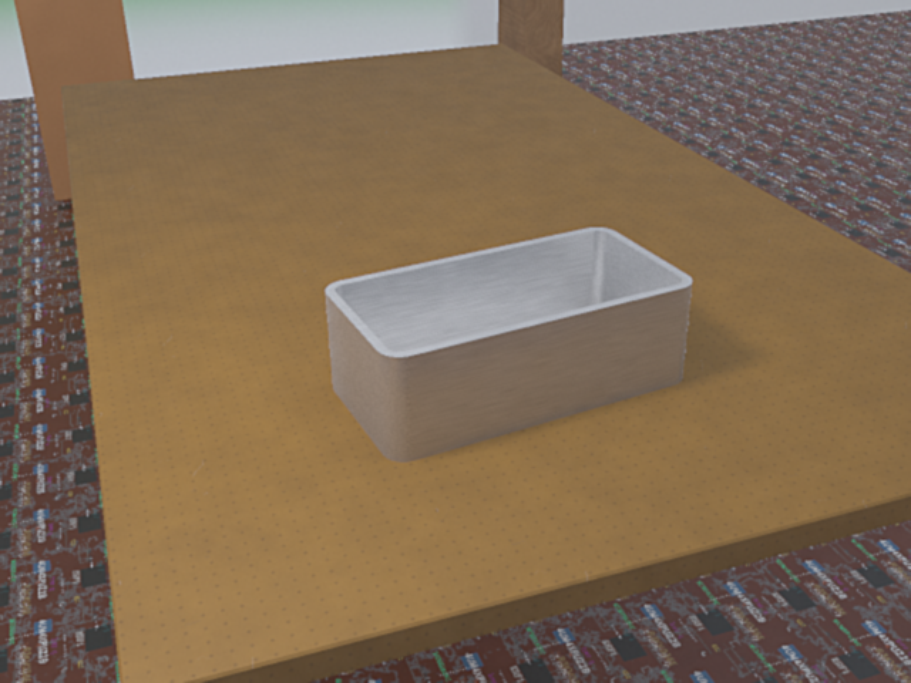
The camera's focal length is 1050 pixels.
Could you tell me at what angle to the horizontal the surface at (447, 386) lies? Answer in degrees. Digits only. 90
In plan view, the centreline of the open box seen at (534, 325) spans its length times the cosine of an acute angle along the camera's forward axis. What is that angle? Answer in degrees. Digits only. 64
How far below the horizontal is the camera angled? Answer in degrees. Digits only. 28
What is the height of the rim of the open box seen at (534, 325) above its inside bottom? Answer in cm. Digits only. 9.6
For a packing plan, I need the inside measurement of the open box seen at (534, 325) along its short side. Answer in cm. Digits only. 14.7
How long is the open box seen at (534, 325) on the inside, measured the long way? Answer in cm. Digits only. 30.2
